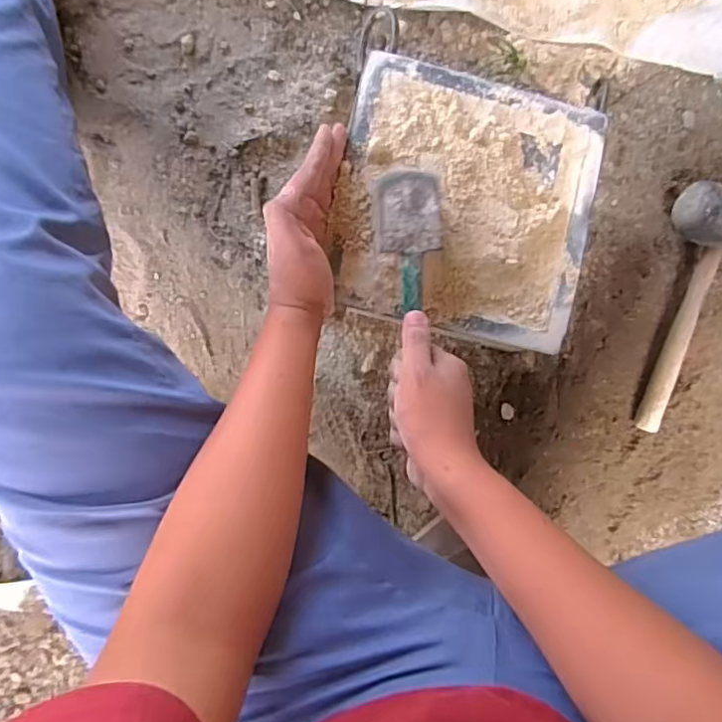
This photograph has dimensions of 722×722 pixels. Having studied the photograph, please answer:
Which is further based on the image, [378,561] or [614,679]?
[378,561]

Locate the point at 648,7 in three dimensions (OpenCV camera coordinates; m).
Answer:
(0.335, -0.413, 0.641)

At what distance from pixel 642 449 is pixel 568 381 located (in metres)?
0.125

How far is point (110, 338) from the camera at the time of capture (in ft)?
1.381

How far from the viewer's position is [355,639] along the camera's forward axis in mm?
421

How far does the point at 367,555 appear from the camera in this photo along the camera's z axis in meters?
0.457

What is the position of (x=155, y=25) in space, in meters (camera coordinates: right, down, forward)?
(-0.227, -0.374, 0.622)

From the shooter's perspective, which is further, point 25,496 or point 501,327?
point 501,327

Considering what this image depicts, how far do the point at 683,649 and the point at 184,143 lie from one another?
0.625m

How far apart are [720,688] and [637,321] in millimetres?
438

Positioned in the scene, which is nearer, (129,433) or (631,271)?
(129,433)

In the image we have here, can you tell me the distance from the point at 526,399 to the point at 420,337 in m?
0.261

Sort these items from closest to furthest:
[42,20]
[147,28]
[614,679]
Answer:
[614,679], [42,20], [147,28]

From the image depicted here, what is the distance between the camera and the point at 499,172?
526 mm

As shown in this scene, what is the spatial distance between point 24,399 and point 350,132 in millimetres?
350

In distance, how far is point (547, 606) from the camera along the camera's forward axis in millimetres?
388

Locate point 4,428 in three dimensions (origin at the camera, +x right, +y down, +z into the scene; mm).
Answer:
(-229, 41, 383)

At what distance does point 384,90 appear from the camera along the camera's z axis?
528mm

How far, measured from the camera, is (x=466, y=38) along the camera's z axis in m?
0.639

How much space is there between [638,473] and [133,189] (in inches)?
26.59

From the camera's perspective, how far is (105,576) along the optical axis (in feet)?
1.339

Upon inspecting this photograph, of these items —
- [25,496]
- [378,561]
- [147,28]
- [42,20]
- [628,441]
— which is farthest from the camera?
[628,441]

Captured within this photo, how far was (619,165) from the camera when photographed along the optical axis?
66.8cm
